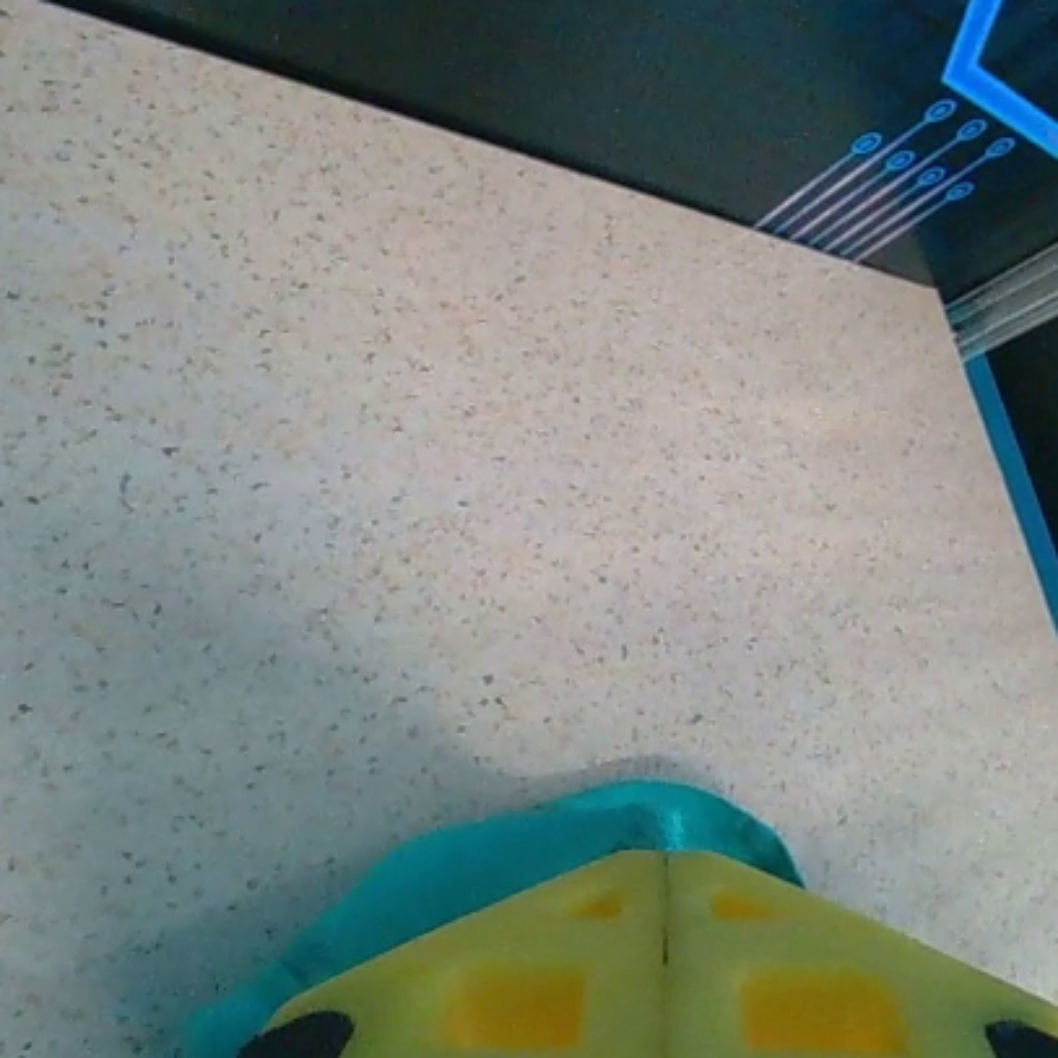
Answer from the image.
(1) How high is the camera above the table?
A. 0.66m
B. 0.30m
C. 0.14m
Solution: B
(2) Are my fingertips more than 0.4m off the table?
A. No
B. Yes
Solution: A
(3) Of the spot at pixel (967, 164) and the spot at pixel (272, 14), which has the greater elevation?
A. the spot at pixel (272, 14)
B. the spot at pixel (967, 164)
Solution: B
